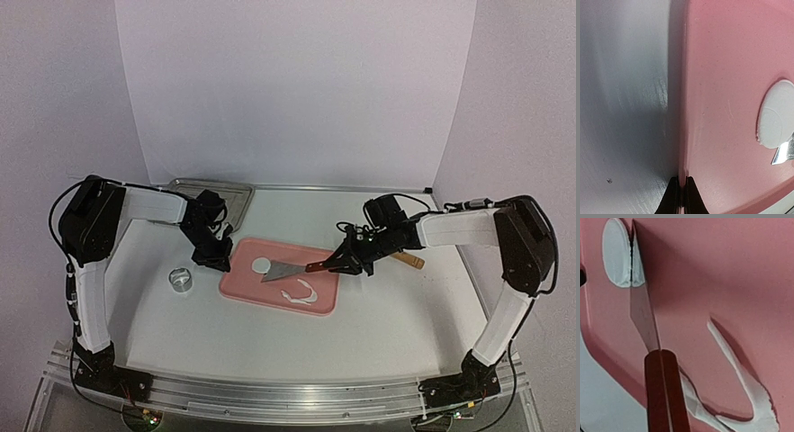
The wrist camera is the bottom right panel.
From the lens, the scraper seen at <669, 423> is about 10.2 centimeters away.
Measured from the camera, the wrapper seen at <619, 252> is 24.1 centimeters away.
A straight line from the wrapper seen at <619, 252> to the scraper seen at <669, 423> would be 17.5 centimeters long.
